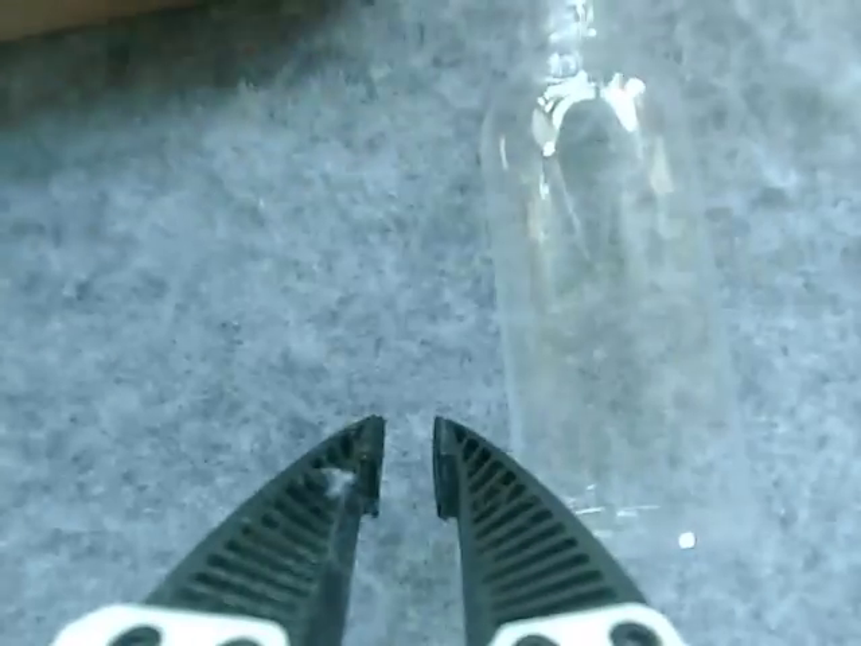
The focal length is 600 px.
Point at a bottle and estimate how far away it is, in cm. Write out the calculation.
Pixel: (620, 376)
Endpoints: (498, 300), (711, 261)
Span in pixels = √((711 − 498)² + (300 − 261)²) = 217 px
True span ≈ 5.0 cm
Depth = focal length × true span / span in pixels = 600 × 5.0 / 217 = 13.8 cm
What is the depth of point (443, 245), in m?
0.142
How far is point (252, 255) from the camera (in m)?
0.142
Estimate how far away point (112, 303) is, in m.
0.141
